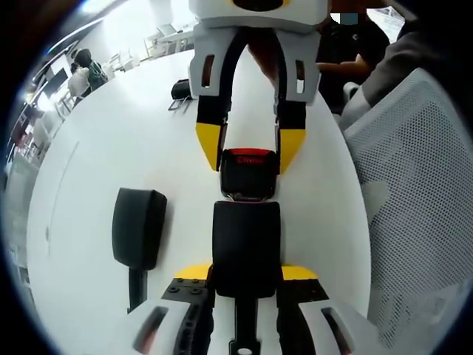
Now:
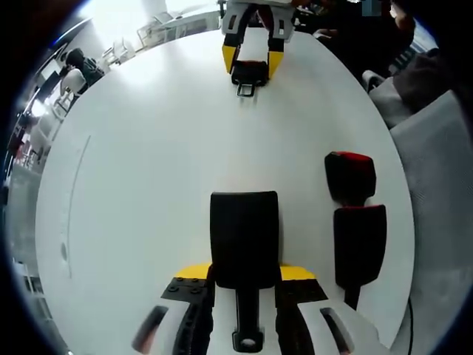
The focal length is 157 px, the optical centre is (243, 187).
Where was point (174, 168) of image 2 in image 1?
[117, 166]
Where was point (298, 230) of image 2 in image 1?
[185, 223]
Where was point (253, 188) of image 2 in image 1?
[158, 183]
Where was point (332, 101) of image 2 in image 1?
[266, 106]
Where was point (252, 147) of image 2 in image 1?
[167, 151]
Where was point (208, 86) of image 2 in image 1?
[159, 102]
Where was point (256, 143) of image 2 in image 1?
[172, 148]
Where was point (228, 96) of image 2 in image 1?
[169, 110]
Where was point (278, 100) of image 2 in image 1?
hidden
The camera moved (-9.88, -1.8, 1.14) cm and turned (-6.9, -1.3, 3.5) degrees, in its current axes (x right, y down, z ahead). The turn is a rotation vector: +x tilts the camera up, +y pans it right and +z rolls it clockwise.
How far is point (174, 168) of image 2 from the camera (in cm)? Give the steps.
In image 1: (117, 166)
Lens distortion: too large to triangulate
Depth ≈ 15.0 cm
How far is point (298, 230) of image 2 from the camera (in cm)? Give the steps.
In image 1: (185, 223)
Lens distortion: too large to triangulate
Depth ≈ 12.9 cm
